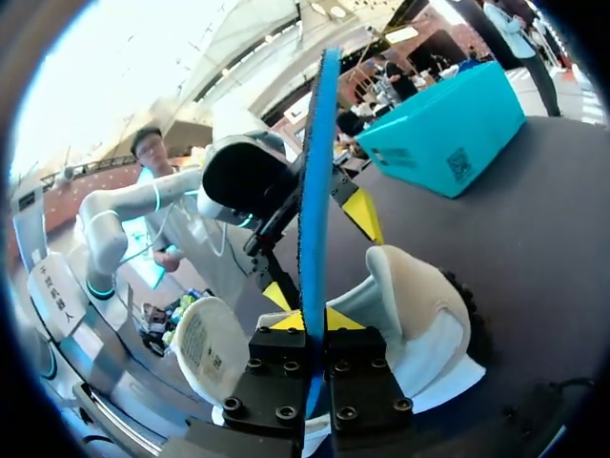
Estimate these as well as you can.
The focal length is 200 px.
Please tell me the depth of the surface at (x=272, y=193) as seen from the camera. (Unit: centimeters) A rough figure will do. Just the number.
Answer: 20
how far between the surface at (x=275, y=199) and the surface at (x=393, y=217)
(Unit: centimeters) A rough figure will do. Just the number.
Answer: 24
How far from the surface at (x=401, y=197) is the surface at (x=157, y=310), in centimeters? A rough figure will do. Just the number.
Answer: 251
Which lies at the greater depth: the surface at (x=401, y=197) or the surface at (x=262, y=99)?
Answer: surface at (x=262, y=99)
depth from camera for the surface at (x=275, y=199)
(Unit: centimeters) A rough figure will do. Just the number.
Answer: 21
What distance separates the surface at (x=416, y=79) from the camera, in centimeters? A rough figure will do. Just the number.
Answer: 319
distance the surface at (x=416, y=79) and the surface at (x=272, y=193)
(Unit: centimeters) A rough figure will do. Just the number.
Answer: 519
